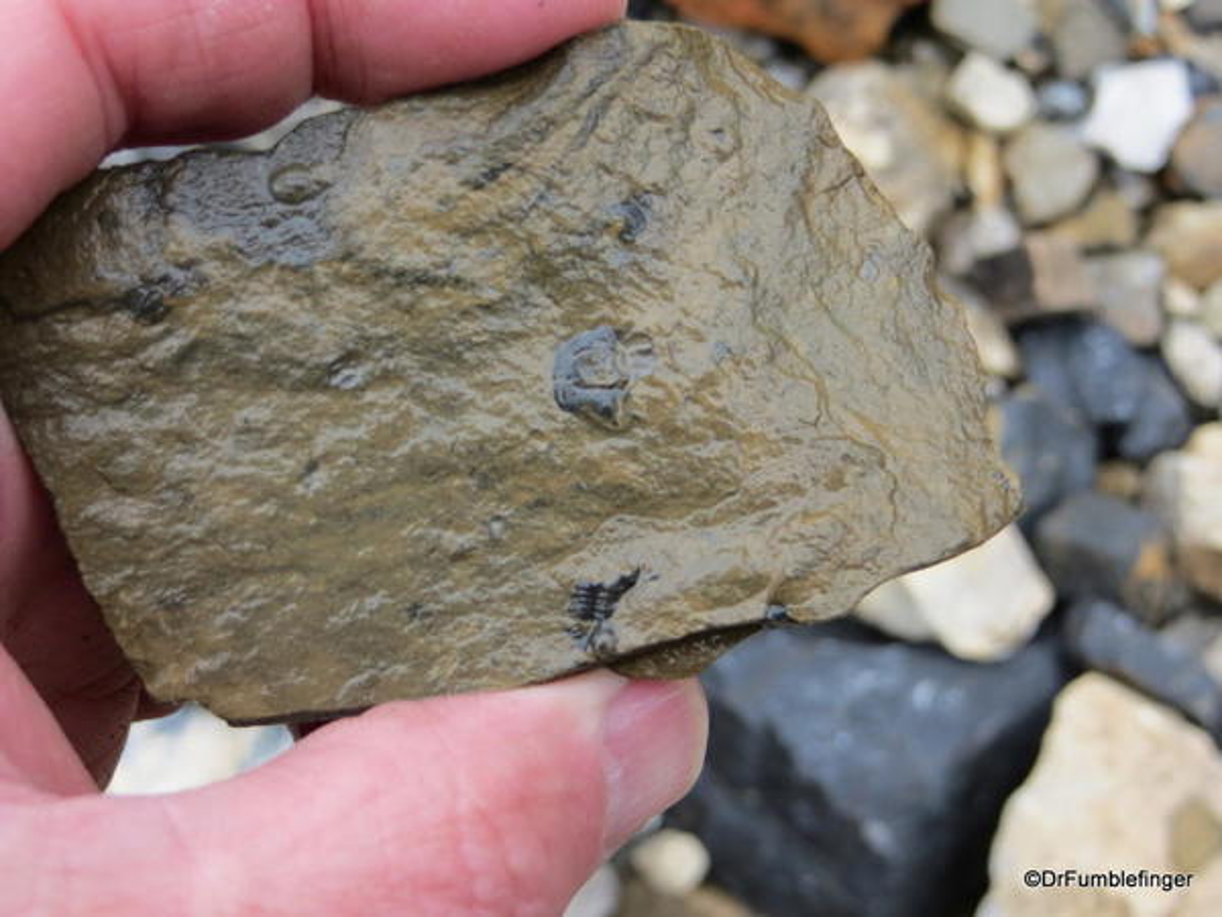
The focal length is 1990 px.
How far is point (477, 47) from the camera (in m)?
0.23
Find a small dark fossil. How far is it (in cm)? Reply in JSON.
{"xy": [599, 373], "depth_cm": 22.1}
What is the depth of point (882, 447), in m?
0.22
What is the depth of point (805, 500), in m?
0.22
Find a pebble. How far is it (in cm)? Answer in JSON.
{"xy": [968, 600], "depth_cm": 33.6}
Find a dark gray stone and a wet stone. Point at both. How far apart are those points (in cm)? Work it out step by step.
Dark gray stone: pixel (1106, 386), depth ≈ 37.9 cm
Wet stone: pixel (1108, 555), depth ≈ 35.3 cm
Gap across the image ≈ 3.1 cm
Depth gap = 37.9 − 35.3 = 2.6 cm
Distance = √(gap across the image² + depth gap²) = √(3.1² + 2.6²) = 4.0 cm
